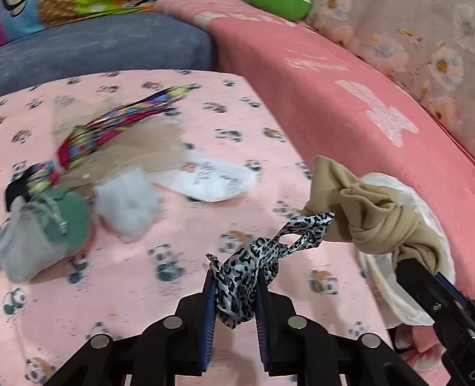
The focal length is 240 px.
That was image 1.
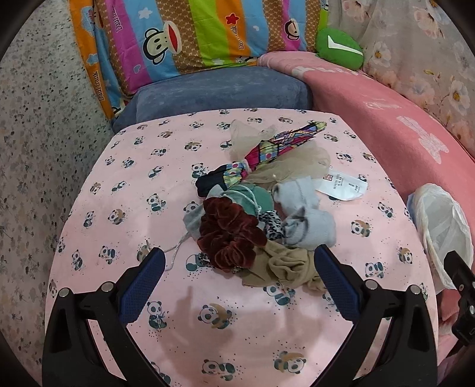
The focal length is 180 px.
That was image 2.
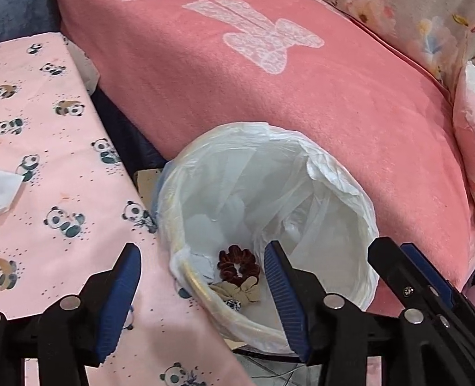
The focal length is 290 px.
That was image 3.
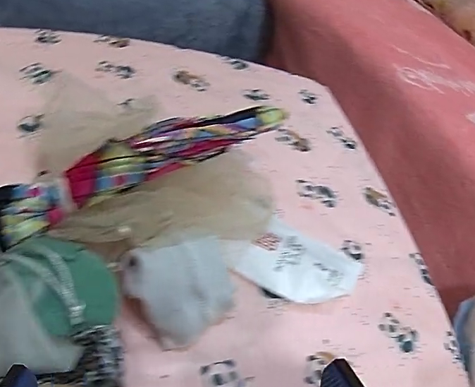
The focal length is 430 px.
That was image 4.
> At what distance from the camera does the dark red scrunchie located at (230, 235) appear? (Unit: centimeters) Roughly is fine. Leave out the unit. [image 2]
18
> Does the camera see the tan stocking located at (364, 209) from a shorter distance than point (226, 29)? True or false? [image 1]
true
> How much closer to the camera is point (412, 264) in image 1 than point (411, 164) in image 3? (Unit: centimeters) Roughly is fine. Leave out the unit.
30
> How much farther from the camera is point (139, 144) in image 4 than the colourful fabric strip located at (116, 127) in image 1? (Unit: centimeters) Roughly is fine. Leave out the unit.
4
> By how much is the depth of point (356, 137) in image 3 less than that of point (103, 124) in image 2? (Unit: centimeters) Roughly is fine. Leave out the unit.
19
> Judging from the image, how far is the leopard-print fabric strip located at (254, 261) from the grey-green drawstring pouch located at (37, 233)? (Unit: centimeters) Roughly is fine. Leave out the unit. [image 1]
17
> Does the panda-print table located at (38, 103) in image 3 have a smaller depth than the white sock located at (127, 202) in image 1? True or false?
false
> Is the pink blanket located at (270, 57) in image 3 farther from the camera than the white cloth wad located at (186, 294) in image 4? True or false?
true
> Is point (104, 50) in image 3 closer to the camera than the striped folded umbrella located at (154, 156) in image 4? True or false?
false
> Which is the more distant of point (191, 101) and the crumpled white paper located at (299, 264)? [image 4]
point (191, 101)
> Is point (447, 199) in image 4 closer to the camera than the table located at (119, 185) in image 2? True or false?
false
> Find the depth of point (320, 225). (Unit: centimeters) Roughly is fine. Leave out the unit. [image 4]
35
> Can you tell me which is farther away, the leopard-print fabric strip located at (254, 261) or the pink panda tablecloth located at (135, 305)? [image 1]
pink panda tablecloth
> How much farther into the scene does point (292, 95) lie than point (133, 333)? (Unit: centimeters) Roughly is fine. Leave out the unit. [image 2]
52
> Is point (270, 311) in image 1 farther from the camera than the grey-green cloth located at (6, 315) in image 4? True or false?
false
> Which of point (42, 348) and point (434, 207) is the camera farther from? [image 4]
point (434, 207)
